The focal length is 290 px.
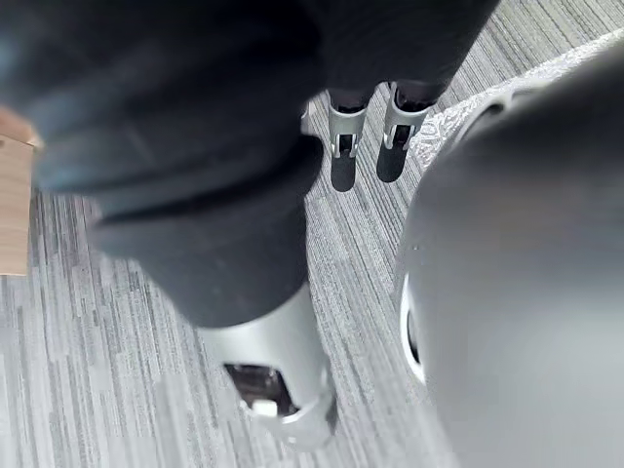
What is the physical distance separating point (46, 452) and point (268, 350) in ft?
4.01

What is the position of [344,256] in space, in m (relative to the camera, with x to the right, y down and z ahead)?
(0.085, 0.023, 0.603)

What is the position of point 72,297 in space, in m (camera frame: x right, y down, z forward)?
(-0.705, 0.160, 0.906)

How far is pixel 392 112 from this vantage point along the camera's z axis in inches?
4.73

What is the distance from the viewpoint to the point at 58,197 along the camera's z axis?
100.9cm

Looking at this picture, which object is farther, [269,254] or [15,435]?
[15,435]

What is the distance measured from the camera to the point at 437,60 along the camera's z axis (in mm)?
81

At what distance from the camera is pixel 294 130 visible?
54 millimetres

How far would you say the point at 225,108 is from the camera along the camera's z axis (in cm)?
6.5

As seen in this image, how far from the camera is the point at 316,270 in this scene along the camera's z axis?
0.62 m

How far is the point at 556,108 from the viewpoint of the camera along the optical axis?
0.10 metres

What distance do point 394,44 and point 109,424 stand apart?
40.38 inches

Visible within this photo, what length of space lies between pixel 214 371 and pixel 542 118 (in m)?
0.72

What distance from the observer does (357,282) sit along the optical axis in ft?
1.92

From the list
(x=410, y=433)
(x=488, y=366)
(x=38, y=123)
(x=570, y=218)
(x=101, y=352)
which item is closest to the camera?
(x=38, y=123)

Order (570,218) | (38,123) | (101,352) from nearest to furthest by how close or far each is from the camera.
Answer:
(38,123), (570,218), (101,352)

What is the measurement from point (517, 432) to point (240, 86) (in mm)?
139

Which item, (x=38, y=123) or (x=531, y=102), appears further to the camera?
(x=531, y=102)

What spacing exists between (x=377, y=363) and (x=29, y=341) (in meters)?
1.11

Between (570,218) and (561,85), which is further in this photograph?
(561,85)

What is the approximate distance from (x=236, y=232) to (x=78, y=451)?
1.11 m

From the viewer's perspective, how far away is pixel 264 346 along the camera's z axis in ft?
0.30

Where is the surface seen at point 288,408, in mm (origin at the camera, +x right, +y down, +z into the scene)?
(-5, 56, 103)
